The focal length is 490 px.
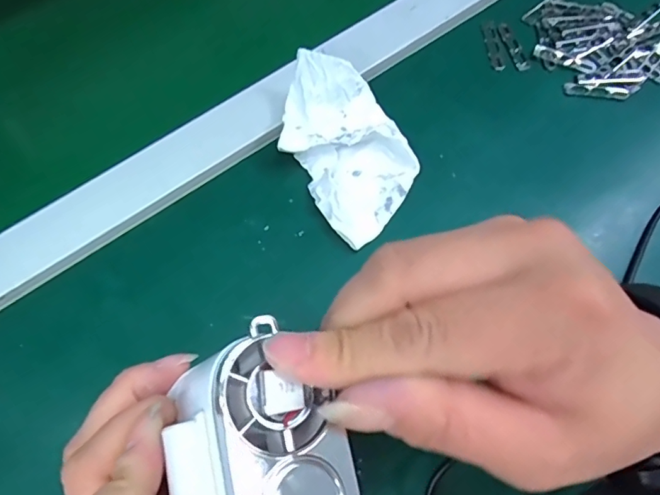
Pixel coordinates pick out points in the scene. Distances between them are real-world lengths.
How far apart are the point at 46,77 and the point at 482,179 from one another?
632 mm

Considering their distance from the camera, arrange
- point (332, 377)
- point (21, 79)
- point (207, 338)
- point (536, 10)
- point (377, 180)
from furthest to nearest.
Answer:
point (21, 79) → point (536, 10) → point (377, 180) → point (207, 338) → point (332, 377)

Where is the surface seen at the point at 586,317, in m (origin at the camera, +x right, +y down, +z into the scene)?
(0.063, 0.017, 0.122)

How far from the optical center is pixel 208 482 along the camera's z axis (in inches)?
5.32

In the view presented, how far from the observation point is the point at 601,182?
0.323m

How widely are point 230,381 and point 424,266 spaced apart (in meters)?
0.063

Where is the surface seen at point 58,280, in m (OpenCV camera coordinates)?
(-0.162, 0.020, 0.293)

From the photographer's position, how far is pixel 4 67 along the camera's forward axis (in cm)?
65.4

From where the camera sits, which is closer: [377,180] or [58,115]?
[377,180]

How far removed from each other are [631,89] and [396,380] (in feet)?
1.056

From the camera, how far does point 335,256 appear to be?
0.968 feet

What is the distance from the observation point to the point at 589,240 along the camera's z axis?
0.303 meters

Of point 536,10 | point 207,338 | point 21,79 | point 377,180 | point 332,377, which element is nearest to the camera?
point 332,377

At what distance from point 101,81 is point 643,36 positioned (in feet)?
2.118

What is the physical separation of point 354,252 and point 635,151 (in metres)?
0.202

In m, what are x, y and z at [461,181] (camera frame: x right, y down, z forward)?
(0.084, -0.042, 0.317)

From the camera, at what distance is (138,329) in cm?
28.6

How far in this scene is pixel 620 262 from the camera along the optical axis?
0.966 ft

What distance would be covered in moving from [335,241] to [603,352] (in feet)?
0.616

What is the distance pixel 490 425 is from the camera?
0.437 feet

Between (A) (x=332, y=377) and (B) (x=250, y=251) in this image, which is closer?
(A) (x=332, y=377)

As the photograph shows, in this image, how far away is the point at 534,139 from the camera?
32.9 centimetres

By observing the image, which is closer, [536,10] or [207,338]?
[207,338]
